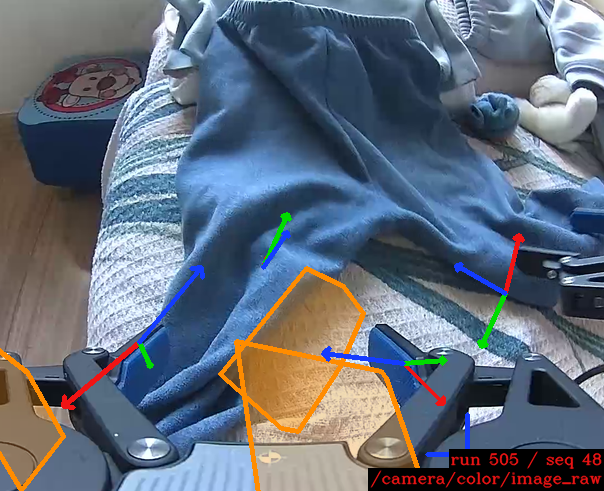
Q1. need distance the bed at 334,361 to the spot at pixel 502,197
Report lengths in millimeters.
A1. about 205 mm

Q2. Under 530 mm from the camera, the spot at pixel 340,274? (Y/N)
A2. Y

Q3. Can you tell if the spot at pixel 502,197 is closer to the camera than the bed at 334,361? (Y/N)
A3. N

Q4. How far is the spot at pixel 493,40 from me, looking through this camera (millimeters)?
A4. about 421 mm

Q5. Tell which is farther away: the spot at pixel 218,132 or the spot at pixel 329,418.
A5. the spot at pixel 218,132

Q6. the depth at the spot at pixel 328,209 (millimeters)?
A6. about 251 mm

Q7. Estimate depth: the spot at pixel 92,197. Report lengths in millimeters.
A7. about 749 mm

